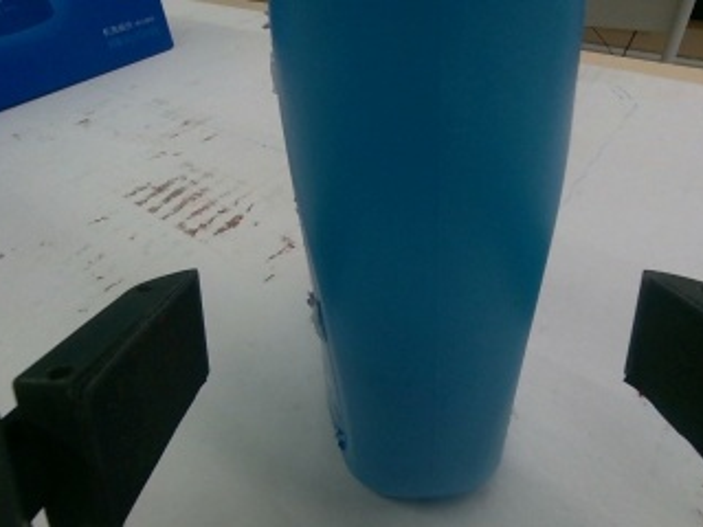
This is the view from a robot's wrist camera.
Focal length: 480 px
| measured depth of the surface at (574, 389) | 0.142 m |
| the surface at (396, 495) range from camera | 0.118 m |
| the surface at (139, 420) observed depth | 0.073 m |
